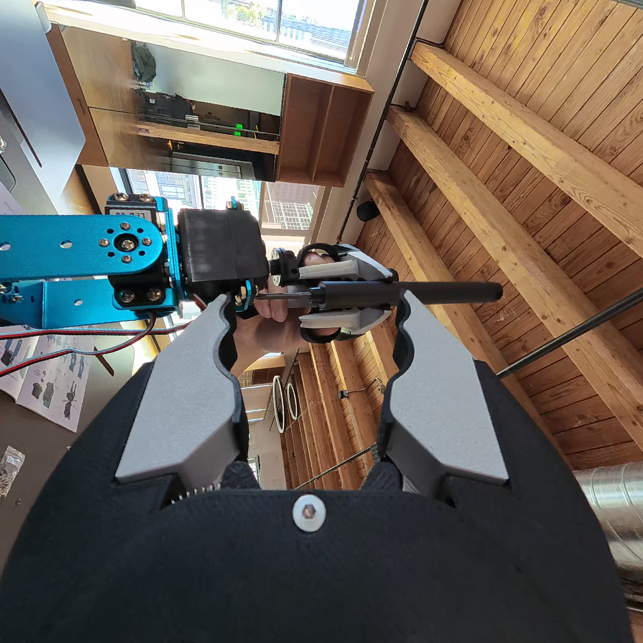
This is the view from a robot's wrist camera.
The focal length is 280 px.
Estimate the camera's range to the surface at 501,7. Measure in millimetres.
approximately 2095 millimetres
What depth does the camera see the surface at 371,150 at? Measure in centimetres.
approximately 289.3 centimetres
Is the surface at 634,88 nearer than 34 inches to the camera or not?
no
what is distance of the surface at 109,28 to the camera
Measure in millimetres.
approximately 1884 millimetres
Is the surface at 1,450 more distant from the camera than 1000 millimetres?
no
